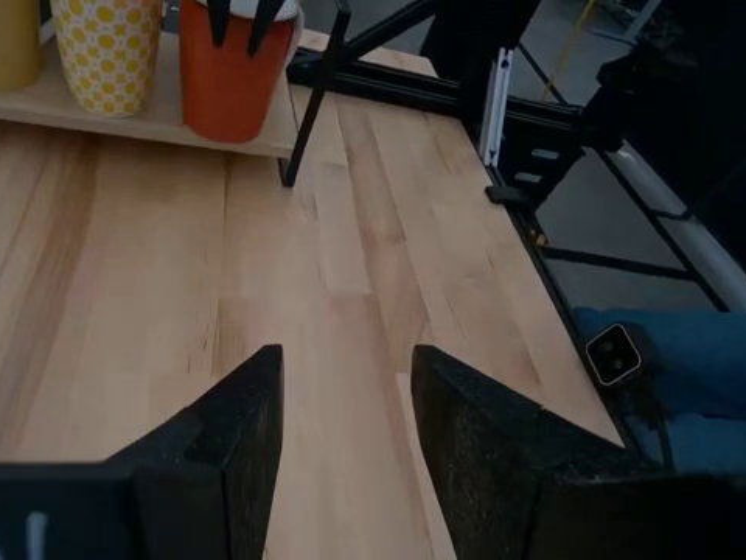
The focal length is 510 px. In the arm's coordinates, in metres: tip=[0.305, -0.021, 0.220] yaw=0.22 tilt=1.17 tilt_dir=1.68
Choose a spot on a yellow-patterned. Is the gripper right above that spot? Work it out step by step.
Yellow-patterned: pixel (106, 28)
Where the gripper would land: below the image
Error right in the image: about -0.155 m
Error up in the image: about 0.347 m
Image right, in the arm's axes = (cos(yaw), sin(yaw)) = (cos(0.22), sin(0.22)) = (0.976, 0.218)
Image up, in the arm's axes = (-sin(yaw), cos(yaw)) = (-0.218, 0.976)
Move = error right * image right + error up * image up = -0.155 * (0.976, 0.218) + 0.347 * (-0.218, 0.976) = (-0.227, 0.305) m
Goal = tip + move = (0.305, -0.021) + (-0.227, 0.305) = (0.078, 0.284) m
Distance to move = sqrt((-0.227)^2 + 0.305^2) = 0.380 m
Lined up (within 0.02 m)? 0.380 >= 0.02, so no
